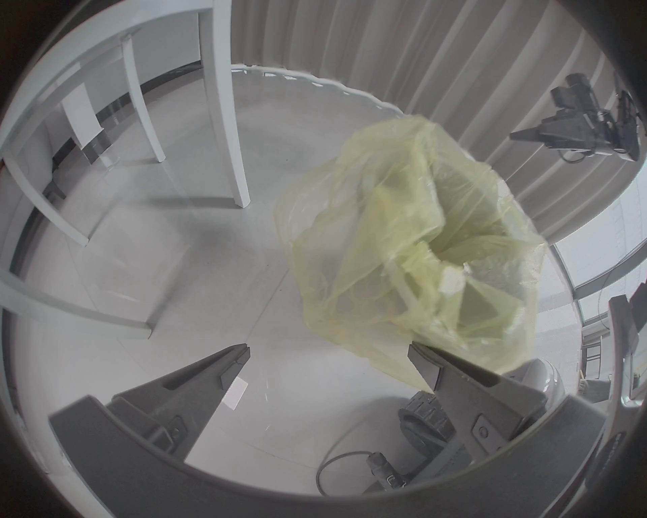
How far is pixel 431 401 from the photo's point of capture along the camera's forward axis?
0.663ft

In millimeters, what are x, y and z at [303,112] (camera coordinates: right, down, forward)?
(-86, -636, 614)

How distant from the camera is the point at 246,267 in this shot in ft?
1.047

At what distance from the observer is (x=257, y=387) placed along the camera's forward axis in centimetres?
24.0

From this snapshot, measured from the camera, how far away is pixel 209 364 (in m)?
0.062

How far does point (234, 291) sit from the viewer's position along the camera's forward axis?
298 mm

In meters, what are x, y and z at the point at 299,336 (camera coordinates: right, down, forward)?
(-0.043, 0.134, 0.292)

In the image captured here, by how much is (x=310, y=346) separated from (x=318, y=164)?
475mm

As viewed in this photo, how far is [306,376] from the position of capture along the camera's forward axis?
263mm

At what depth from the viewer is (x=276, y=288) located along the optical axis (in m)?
0.317

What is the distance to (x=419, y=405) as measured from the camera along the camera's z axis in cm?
21.0

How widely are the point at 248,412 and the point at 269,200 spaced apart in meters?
0.428

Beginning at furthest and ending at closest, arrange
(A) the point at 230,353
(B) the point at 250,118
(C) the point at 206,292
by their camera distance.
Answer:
1. (B) the point at 250,118
2. (C) the point at 206,292
3. (A) the point at 230,353

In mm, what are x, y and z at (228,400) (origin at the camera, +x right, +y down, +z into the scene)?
(-156, 231, 217)

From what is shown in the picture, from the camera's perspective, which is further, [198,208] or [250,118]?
[250,118]

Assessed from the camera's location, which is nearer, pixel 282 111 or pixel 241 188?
pixel 241 188

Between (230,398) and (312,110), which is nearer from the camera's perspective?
(230,398)

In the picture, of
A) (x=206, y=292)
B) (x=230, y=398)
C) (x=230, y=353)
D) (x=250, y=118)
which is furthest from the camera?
(x=250, y=118)

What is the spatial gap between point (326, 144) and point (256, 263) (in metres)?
0.470

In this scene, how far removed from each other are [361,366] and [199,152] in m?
0.699

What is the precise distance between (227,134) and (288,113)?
562 mm

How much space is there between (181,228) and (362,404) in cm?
51.0

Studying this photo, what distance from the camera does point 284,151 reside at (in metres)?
0.474
